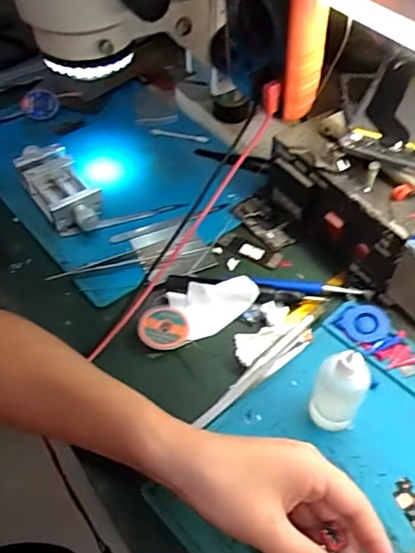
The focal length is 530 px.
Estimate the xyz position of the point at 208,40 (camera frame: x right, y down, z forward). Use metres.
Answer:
(0.001, -0.235, 0.532)

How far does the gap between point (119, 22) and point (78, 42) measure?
3.9 cm

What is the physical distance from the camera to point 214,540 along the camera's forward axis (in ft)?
1.12

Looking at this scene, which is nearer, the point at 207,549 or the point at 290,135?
the point at 207,549

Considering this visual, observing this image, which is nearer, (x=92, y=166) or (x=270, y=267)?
(x=270, y=267)

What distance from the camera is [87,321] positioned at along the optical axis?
47.7 cm

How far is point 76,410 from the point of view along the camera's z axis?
35.0cm

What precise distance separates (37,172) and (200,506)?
393mm

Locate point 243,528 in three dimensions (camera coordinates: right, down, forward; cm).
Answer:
(2.1, 15.0, 31.1)

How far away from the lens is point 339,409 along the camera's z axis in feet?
1.25

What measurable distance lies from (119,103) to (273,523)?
55.0 cm

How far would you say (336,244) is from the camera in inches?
19.46

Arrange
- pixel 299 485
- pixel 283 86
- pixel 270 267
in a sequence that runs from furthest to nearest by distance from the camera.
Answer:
pixel 270 267, pixel 283 86, pixel 299 485

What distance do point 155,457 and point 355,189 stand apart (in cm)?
28.2

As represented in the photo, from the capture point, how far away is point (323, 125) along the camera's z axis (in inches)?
19.49

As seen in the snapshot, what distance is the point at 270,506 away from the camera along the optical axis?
307 mm

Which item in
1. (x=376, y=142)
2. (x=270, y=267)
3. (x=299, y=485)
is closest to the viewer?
(x=299, y=485)

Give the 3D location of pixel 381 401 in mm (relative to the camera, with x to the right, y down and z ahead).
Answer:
(139, 100, 422)

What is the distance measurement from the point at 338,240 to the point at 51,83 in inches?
18.98

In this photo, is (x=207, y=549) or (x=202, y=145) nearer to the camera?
(x=207, y=549)

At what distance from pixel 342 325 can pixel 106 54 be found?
0.31 m

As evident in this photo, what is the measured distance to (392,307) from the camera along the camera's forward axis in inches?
18.80

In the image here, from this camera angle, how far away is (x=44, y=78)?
726 mm
